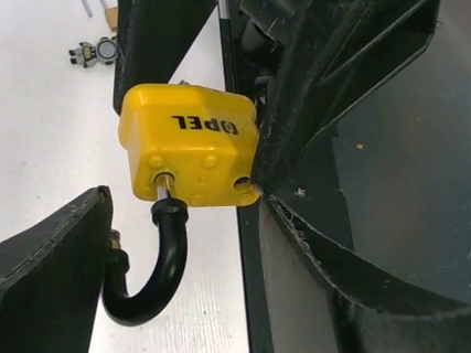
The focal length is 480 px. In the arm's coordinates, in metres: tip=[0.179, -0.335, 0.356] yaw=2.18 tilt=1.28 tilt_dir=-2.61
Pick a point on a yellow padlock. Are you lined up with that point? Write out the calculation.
Yellow padlock: at (186, 130)
Spot straight below the gripper: (181, 202)
Offset right in the image ≈ -0.001 m
Offset up in the image ≈ 0.021 m
Image right, in the arm's axes = (cos(yaw), sin(yaw)) = (cos(2.18), sin(2.18)) = (-0.572, 0.820)
Image up, in the arm's axes = (-sin(yaw), cos(yaw)) = (-0.820, -0.572)
Move = offset right * image right + offset up * image up = -0.001 * (-0.572, 0.820) + 0.021 * (-0.820, -0.572) = (-0.017, -0.013) m
Target = tip + move = (0.179, -0.335) + (-0.017, -0.013) = (0.162, -0.348) m
Distance to move = sqrt((-0.017)^2 + (-0.013)^2) = 0.021 m
Lined up (within 0.02 m)? 0.021 >= 0.02, so no
